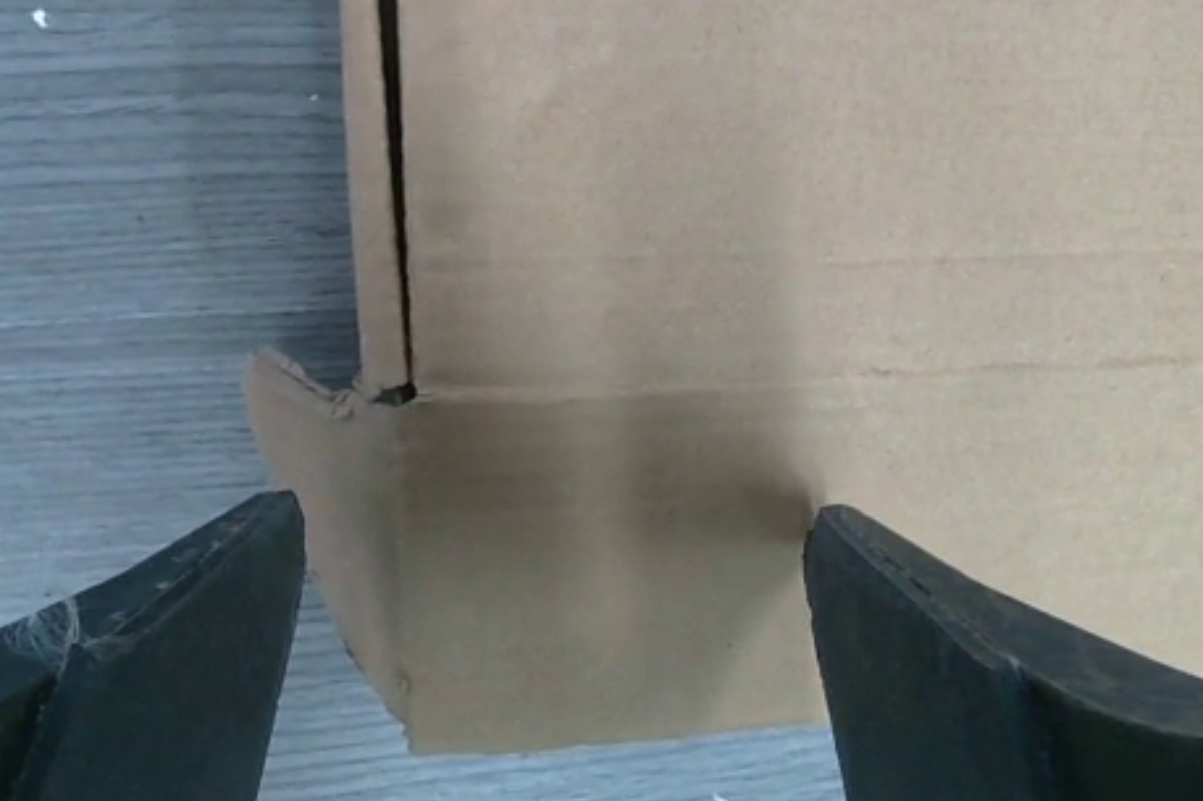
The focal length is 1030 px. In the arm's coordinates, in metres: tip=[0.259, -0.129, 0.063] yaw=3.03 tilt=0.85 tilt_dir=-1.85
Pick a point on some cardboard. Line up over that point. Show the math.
Cardboard: at (894, 140)
Going straight down, the gripper lands at: (544, 513)
Gap right in the image ~ 0.049 m
Gap up in the image ~ 0.054 m
Image right, in the arm's axes = (cos(yaw), sin(yaw)) = (cos(3.03), sin(3.03)) = (-0.994, 0.111)
Image up, in the arm's axes = (-sin(yaw), cos(yaw)) = (-0.111, -0.994)
Move = gap right * image right + gap up * image up = 0.049 * (-0.994, 0.111) + 0.054 * (-0.111, -0.994) = (-0.055, -0.048) m
Goal = tip + move = (0.259, -0.129) + (-0.055, -0.048) = (0.204, -0.177) m
Distance to move = sqrt((-0.055)**2 + (-0.048)**2) = 0.073 m
Lined up before moving (within 0.02 m)? 0.073 >= 0.02, so no
